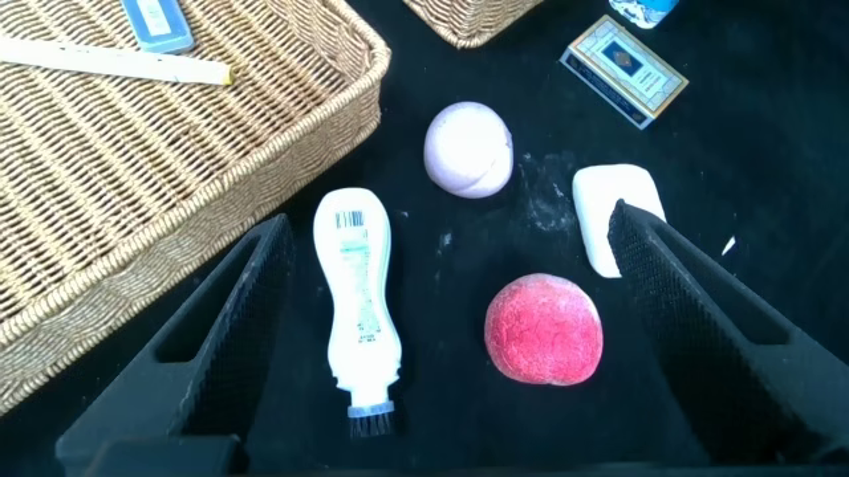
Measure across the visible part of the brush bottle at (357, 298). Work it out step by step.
True size ~ 13.6 cm
Endpoints: (348, 188), (368, 416)
Apparent size = sqrt((368 - 348)**2 + (416 - 188)**2) = 229 px
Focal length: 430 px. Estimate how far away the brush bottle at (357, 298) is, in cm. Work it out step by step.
Distance from the camera = focal length * true size / apparent size = 430 * 13.6 / 229 = 25.5 cm
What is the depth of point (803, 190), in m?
0.377
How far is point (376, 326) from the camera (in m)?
0.246
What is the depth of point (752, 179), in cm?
37.3
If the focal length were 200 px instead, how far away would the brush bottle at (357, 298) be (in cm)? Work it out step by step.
Distance from the camera = focal length * true size / apparent size = 200 * 13.6 / 229 = 11.9 cm
